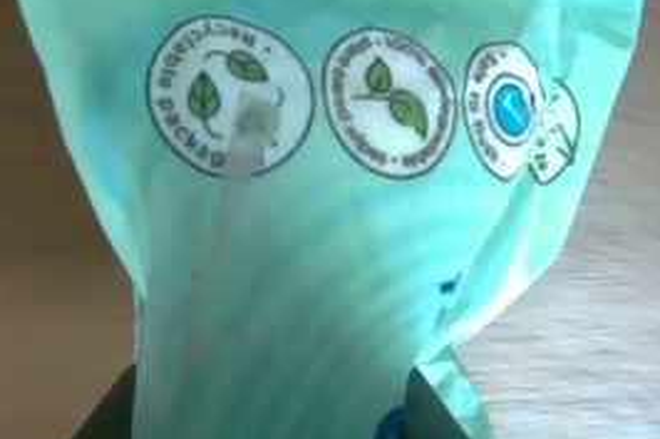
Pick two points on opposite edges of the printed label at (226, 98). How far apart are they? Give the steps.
Physical span ≈ 1.6 cm
Edge pixels: (175, 150), (282, 43)
Apparent span = √((282 − 175)² + (150 − 43)²) = 151 px
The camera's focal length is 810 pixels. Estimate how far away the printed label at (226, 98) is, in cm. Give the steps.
Depth = focal length × physical span / apparent span = 810 × 1.6 / 151 = 8.6 cm
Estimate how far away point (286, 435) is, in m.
0.073
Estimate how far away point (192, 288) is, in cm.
7.7
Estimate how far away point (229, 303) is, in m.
0.076
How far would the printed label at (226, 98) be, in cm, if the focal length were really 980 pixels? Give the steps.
Depth = focal length × physical span / apparent span = 980 × 1.6 / 151 = 10.4 cm
